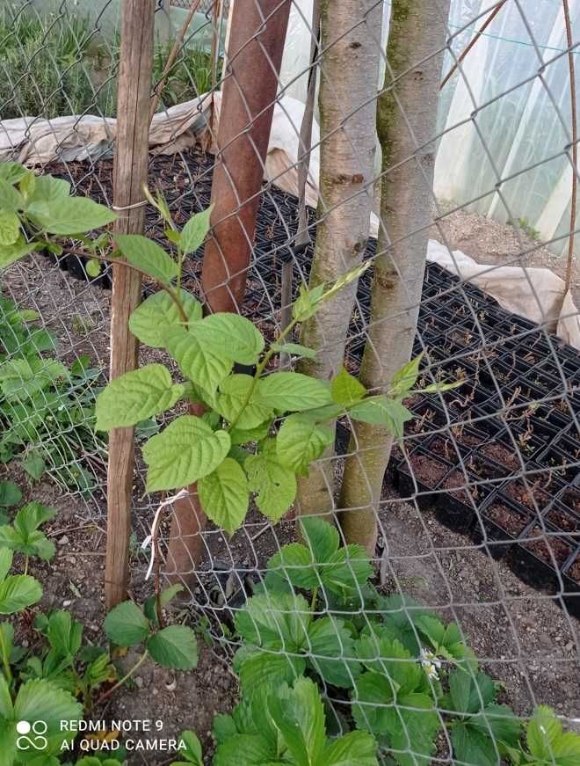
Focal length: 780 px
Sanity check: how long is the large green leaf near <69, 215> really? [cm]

7.2 centimeters

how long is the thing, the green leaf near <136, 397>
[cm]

7.7 centimeters

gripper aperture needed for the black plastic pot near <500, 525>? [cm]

10.0 centimeters

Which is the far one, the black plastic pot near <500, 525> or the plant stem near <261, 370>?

the black plastic pot

